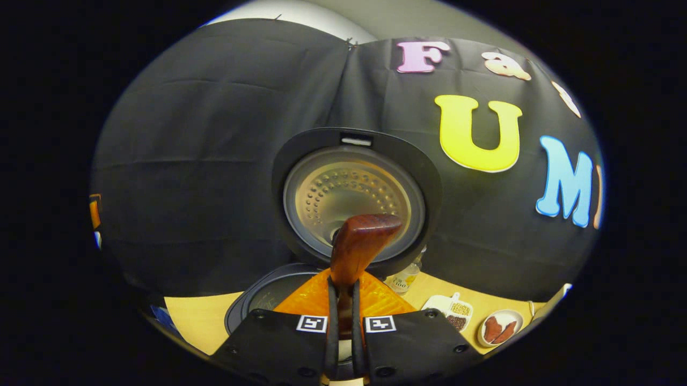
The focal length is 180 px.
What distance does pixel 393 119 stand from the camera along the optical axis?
63.6cm

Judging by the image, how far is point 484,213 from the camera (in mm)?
448

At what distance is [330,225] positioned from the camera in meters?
0.256

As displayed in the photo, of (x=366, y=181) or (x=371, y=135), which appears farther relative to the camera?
(x=366, y=181)

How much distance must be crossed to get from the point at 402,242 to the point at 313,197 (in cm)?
14.6

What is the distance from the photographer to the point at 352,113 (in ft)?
2.424

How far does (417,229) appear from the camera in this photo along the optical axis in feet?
0.687

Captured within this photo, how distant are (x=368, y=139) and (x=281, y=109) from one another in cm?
69.4

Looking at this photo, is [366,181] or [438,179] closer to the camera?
[438,179]

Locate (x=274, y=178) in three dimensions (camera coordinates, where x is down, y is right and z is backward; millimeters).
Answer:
(-29, -100, -227)

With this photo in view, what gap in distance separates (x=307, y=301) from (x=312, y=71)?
1.027m

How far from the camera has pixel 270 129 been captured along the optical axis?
0.647m

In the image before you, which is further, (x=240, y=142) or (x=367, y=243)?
(x=240, y=142)

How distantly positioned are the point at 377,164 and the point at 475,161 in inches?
19.93

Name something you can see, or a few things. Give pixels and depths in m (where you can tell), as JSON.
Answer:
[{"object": "light wooden table", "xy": [198, 316]}, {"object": "small bottle", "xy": [403, 279], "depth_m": 0.405}, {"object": "dark inner pot", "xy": [268, 295], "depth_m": 0.203}, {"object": "wooden spoon", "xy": [358, 244], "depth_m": 0.077}]

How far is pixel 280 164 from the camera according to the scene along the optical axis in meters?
0.212

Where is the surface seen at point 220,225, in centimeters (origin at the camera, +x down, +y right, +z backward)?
(14.0, -53.5, -58.3)

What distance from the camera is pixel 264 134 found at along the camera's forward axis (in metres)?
0.635
